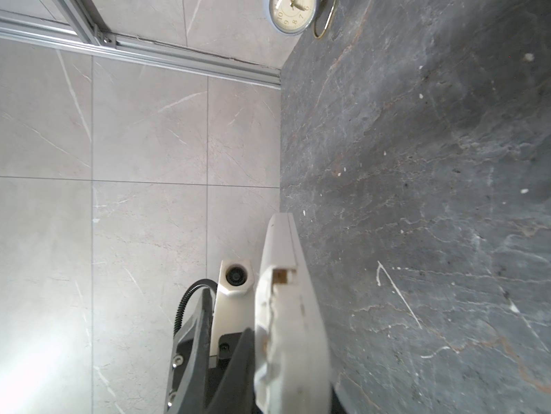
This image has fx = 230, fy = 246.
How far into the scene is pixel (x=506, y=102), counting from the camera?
0.148 m, roughly.

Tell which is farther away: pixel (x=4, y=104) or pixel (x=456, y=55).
It's pixel (x=4, y=104).

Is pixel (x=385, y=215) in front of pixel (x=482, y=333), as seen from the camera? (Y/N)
N

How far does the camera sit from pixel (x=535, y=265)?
Pixel (x=535, y=265) sits about 0.134 m away.

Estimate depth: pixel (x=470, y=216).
0.167 m, roughly.

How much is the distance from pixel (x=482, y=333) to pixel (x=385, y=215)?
Around 0.118 m, point to point.

